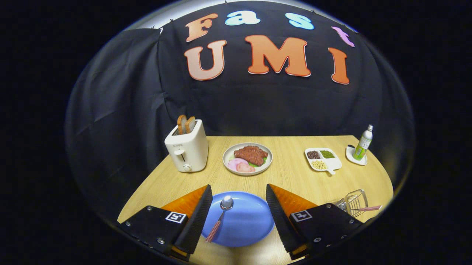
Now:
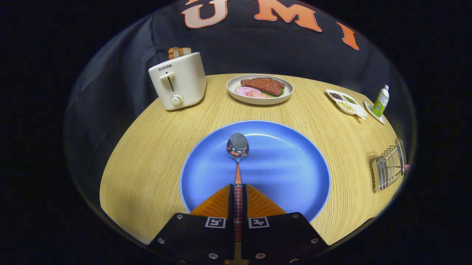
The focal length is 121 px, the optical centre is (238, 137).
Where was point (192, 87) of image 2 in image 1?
[198, 158]
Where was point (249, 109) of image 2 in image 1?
[237, 177]
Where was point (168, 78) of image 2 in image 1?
[181, 154]
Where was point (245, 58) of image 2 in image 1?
[240, 120]
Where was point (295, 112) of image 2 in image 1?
[270, 179]
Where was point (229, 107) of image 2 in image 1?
[224, 175]
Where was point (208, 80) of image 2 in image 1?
[209, 143]
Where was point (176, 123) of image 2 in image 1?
[187, 184]
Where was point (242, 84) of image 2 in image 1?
[235, 155]
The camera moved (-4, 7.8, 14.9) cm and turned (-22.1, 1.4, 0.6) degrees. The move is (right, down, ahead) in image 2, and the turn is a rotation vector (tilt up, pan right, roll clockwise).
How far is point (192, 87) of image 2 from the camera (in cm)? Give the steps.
Same point in image 1: (198, 158)
Lens distortion: too large to triangulate
Depth: about 26.1 cm
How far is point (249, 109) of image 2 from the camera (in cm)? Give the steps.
Same point in image 1: (237, 177)
Lens distortion: too large to triangulate
Depth: about 28.5 cm
